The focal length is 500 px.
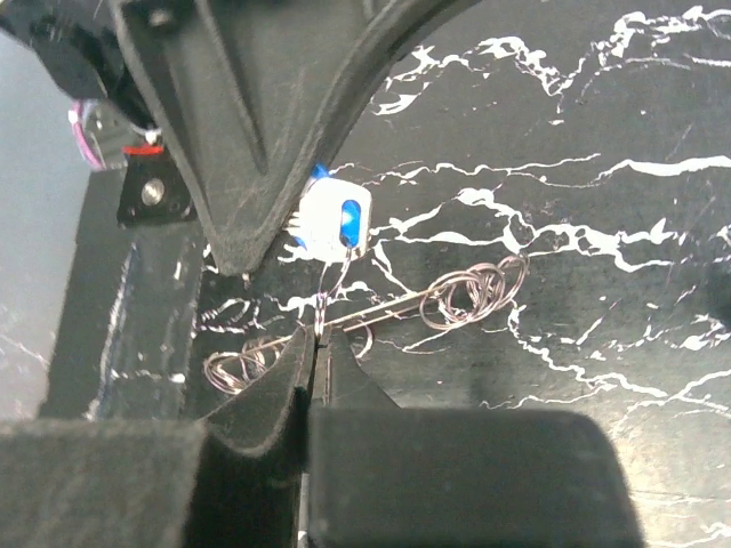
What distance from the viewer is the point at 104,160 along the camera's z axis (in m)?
0.404

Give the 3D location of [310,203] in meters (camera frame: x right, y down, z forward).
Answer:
(-0.017, -0.021, 0.148)

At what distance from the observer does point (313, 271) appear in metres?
0.310

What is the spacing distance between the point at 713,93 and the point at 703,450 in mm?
185

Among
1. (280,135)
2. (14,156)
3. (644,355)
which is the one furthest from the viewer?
(14,156)

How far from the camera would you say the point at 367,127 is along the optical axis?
13.06 inches

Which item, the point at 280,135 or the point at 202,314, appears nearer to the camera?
the point at 280,135

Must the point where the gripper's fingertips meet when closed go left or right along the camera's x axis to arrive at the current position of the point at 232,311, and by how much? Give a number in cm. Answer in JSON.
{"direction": "left", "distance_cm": 7.3}

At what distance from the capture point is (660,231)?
0.256 meters

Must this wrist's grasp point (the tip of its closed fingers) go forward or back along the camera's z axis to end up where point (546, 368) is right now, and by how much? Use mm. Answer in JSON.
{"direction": "forward", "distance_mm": 103}

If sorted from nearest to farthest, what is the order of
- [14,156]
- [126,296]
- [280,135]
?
1. [280,135]
2. [126,296]
3. [14,156]

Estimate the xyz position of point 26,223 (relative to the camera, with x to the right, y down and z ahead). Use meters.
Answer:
(-0.292, -0.044, 0.411)

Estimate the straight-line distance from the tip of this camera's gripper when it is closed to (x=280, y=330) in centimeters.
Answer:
16.1

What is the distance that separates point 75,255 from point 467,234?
0.989 feet

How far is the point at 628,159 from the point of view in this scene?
0.896 feet

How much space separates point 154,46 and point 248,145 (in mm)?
34

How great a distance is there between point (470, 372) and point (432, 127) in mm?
155

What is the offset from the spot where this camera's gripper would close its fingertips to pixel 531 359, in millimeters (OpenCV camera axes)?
(99, 24, 107)

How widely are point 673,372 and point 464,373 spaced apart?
9.6 centimetres

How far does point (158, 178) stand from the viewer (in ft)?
1.218

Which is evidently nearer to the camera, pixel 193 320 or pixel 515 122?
pixel 515 122

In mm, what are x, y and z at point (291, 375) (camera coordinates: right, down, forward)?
(-15, 21, 100)

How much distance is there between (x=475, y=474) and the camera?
0.103ft

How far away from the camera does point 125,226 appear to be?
14.59 inches

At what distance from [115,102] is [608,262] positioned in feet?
1.059

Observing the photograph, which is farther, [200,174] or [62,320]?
[62,320]

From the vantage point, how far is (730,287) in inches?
9.41
